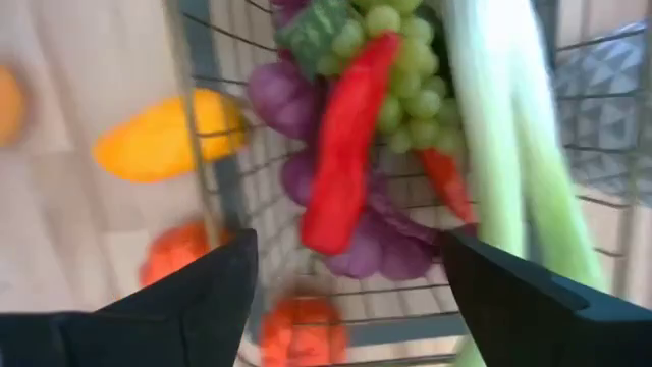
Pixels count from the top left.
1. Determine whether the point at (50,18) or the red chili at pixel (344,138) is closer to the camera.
the red chili at pixel (344,138)
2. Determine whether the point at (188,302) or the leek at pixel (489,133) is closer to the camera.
the point at (188,302)
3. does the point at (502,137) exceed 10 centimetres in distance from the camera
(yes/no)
yes
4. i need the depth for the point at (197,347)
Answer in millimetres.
64 millimetres
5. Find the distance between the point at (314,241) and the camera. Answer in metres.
0.195 metres
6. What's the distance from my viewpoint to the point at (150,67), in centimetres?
27.1 centimetres
